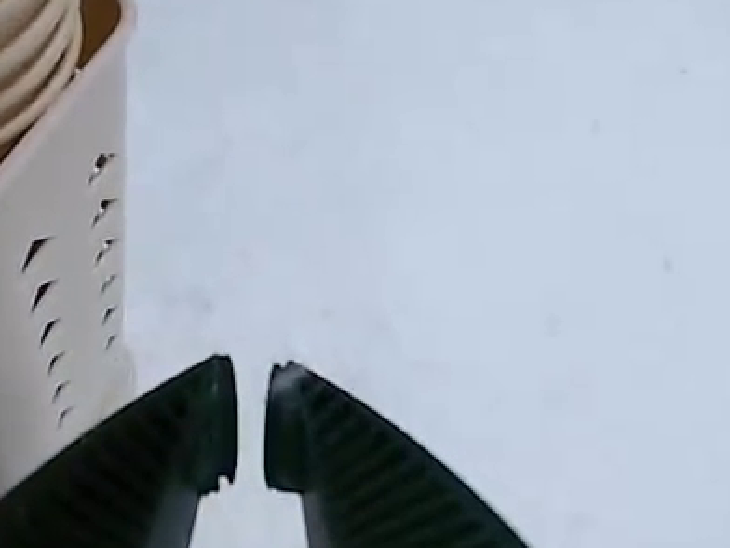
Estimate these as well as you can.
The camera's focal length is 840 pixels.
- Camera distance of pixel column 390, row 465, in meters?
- 0.111 m.
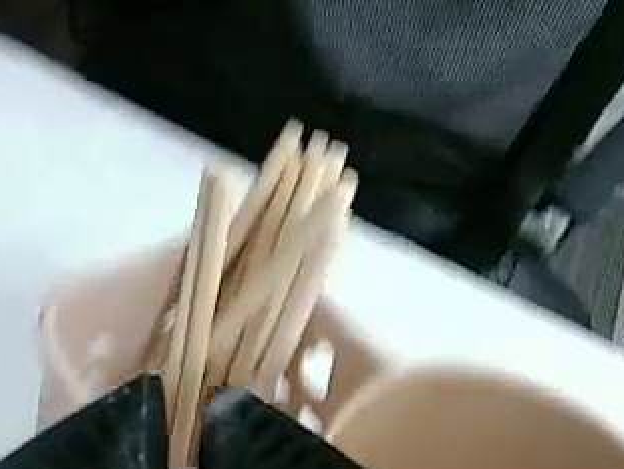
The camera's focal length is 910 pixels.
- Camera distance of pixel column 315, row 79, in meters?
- 0.727 m.
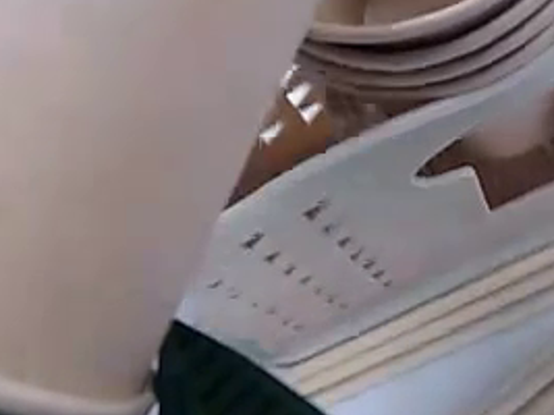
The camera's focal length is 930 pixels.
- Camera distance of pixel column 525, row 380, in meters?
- 0.305 m.
